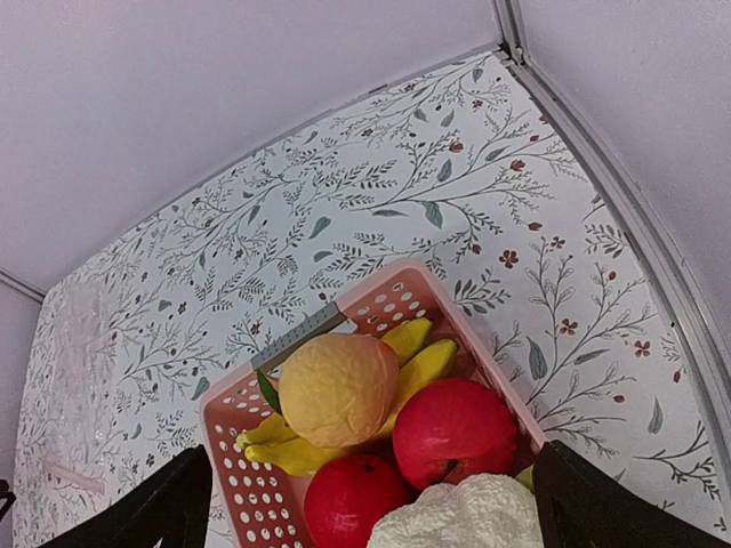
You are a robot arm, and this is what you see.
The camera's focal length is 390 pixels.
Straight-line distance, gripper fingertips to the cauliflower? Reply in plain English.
The gap is 3.7 inches.
